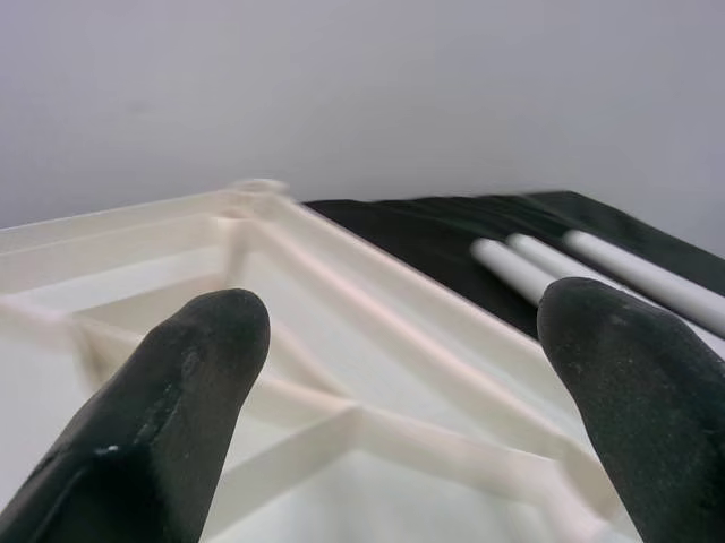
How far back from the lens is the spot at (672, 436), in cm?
6.2 centimetres.
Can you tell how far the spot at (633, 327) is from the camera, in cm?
7.3 centimetres.
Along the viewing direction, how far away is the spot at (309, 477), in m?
0.222 metres.
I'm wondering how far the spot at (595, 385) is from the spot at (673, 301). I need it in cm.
36.0 centimetres.
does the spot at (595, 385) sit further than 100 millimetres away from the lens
Nope.
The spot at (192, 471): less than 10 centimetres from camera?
Yep.
